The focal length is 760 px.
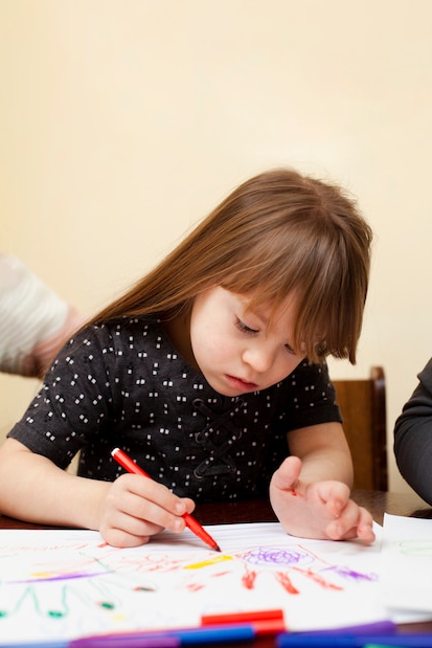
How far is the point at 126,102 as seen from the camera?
1.42 metres

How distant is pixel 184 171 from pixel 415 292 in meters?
0.47

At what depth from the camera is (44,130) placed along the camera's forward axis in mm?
1476

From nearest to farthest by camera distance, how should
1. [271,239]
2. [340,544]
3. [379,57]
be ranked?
[340,544]
[271,239]
[379,57]

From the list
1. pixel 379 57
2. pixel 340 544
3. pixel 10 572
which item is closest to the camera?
pixel 10 572

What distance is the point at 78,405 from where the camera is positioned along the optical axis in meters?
0.70

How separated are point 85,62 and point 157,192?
290 millimetres

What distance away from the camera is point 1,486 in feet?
2.16

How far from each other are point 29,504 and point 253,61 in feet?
3.15

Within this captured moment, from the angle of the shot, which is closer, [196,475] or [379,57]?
[196,475]

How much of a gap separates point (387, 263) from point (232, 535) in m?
0.79

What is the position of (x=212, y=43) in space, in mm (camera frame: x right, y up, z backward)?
(-6, 502, -1362)

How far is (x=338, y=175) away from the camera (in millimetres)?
1284

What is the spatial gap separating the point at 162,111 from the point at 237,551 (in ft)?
3.40

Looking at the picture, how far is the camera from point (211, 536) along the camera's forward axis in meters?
0.57

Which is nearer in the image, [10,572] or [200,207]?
[10,572]

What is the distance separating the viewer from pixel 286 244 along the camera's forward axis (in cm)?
64

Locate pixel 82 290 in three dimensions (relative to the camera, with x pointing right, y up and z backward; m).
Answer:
(-0.26, 0.06, -1.45)

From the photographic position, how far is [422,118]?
1253 millimetres

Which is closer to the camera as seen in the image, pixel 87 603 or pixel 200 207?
pixel 87 603

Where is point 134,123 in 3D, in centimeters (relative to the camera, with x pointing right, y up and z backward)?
(-15, 37, -141)

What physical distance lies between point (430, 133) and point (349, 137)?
13 centimetres

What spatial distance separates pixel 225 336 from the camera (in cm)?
64
